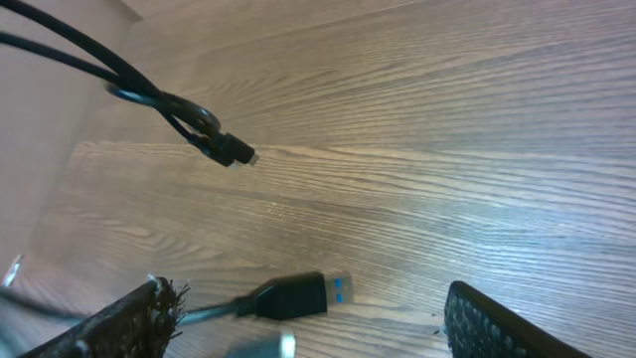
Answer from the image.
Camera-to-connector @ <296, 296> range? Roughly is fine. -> ~354 mm
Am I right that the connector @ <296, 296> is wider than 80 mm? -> No
